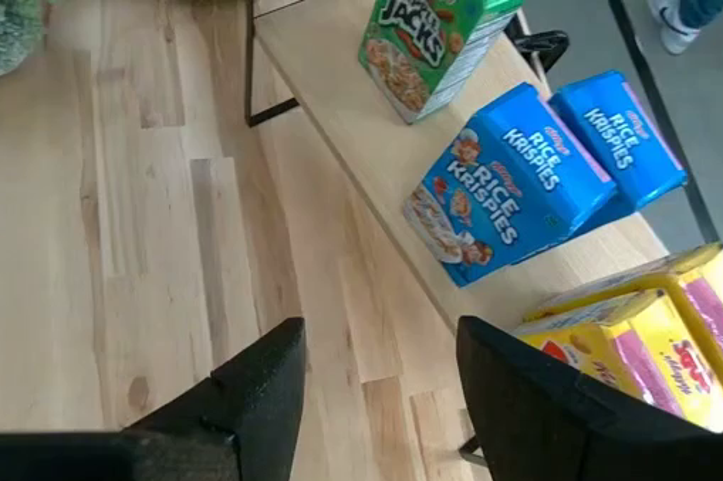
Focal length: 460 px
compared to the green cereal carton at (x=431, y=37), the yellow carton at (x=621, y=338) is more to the right in this shot.
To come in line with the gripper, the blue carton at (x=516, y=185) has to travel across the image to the left.
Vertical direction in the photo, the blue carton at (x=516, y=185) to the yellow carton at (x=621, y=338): down.
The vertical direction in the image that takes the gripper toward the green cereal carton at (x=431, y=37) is up.
